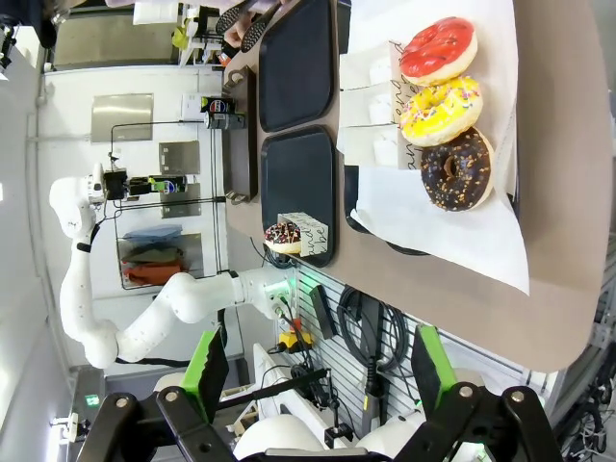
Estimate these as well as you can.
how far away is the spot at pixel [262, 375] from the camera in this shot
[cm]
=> approx. 130.4 cm
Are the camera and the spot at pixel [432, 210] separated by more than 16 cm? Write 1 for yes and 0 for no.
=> 1
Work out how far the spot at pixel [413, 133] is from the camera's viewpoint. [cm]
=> approx. 32.2 cm
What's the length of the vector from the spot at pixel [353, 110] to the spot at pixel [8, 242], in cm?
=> approx. 407.9 cm
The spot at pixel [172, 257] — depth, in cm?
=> approx. 445.0 cm
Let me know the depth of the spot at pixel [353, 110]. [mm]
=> approx. 456 mm
